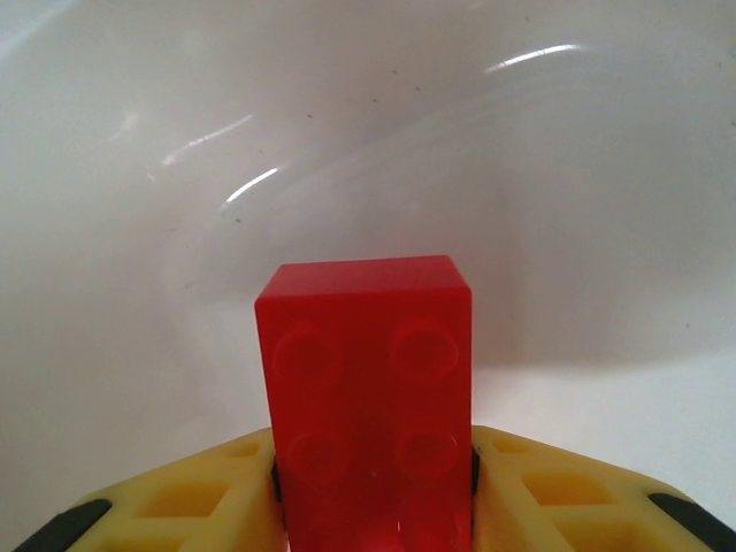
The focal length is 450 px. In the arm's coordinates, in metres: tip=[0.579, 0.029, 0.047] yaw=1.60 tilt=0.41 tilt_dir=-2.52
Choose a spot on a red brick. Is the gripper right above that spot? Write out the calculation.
Red brick: pixel (368, 368)
Spot straight below the gripper: (377, 446)
Offset right in the image ~ 0.004 m
Offset up in the image ~ 0.023 m
Image right, in the arm's axes = (cos(yaw), sin(yaw)) = (cos(1.60), sin(1.60)) = (-0.029, 1.000)
Image up, in the arm's axes = (-sin(yaw), cos(yaw)) = (-1.000, -0.029)
Move = offset right * image right + offset up * image up = 0.004 * (-0.029, 1.000) + 0.023 * (-1.000, -0.029) = (-0.023, 0.003) m
Goal = tip + move = (0.579, 0.029) + (-0.023, 0.003) = (0.556, 0.032) m
Length of the move = sqrt((-0.023)**2 + 0.003**2) = 0.023 m
Lined up (within 0.02 m)? 0.023 >= 0.02, so no
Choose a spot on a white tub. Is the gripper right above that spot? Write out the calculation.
White tub: pixel (552, 173)
Spot straight below the gripper: (377, 446)
Offset right in the image ~ 0.037 m
Offset up in the image ~ 0.057 m
Image right, in the arm's axes = (cos(yaw), sin(yaw)) = (cos(1.60), sin(1.60)) = (-0.029, 1.000)
Image up, in the arm's axes = (-sin(yaw), cos(yaw)) = (-1.000, -0.029)
Move = offset right * image right + offset up * image up = 0.037 * (-0.029, 1.000) + 0.057 * (-1.000, -0.029) = (-0.058, 0.035) m
Goal = tip + move = (0.579, 0.029) + (-0.058, 0.035) = (0.521, 0.064) m
Length of the move = sqrt((-0.058)**2 + 0.035**2) = 0.068 m
Lined up (within 0.02 m)? 0.068 >= 0.02, so no
